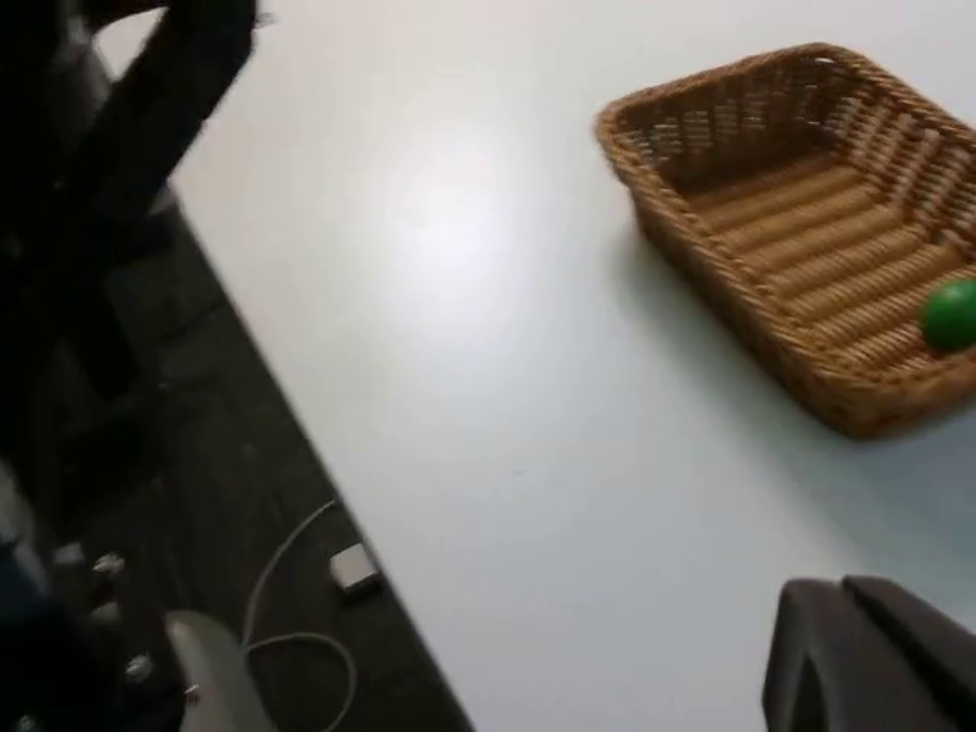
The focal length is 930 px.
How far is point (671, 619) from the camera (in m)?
0.419
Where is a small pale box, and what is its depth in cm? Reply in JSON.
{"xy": [356, 571], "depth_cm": 137.0}
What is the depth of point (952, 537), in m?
0.443
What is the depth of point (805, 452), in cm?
48.0
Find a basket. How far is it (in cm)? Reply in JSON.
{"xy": [719, 244], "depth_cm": 51.0}
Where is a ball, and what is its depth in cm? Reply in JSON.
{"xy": [952, 314], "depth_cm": 48.4}
